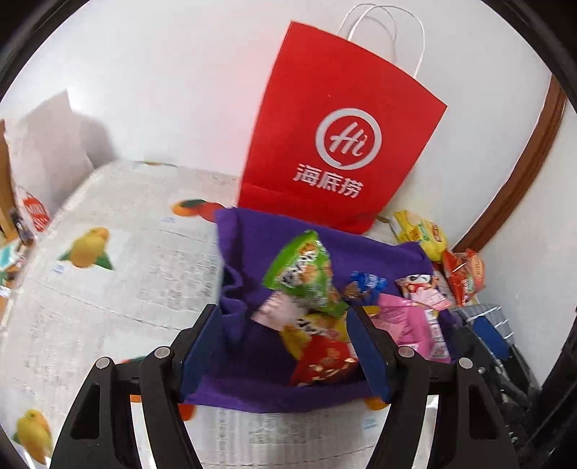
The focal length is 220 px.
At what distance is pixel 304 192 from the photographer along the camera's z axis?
297 mm

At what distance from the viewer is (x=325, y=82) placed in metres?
0.185

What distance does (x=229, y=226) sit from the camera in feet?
0.800

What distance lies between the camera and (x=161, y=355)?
6.7cm

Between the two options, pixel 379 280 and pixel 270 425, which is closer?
pixel 270 425

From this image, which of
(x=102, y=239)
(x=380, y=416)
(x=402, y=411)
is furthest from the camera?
(x=102, y=239)

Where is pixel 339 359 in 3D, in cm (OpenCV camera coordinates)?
(4.2, 8.4, 15.3)

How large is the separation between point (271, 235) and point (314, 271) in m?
0.103

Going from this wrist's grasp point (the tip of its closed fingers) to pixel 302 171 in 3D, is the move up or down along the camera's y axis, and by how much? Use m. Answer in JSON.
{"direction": "up", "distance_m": 0.137}

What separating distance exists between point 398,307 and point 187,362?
0.773 ft

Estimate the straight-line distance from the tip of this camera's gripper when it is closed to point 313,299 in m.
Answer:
0.060

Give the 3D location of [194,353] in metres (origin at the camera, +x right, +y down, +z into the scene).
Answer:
(-0.035, 0.040, 0.074)

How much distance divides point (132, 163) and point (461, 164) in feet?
2.314

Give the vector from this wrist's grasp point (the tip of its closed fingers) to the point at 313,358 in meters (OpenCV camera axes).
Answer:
(0.022, 0.047, 0.022)

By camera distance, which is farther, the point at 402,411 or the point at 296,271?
the point at 296,271

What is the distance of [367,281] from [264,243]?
5.45 inches

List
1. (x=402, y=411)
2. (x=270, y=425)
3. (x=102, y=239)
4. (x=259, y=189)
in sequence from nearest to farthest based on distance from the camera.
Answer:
1. (x=402, y=411)
2. (x=270, y=425)
3. (x=102, y=239)
4. (x=259, y=189)

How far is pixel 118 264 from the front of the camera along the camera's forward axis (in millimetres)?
196

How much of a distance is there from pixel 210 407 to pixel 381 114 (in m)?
0.348

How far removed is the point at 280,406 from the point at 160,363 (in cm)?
12.2

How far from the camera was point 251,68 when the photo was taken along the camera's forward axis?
250 mm

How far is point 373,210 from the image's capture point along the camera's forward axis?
0.326 m

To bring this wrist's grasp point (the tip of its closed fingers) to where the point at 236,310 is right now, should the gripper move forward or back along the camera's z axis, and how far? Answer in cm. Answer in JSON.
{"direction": "forward", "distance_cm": 4.1}

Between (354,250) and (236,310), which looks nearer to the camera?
(236,310)

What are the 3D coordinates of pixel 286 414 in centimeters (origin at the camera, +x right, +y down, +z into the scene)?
(0.1, 14.5, 15.7)

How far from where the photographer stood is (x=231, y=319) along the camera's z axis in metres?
0.165

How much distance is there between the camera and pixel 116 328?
15.4 centimetres
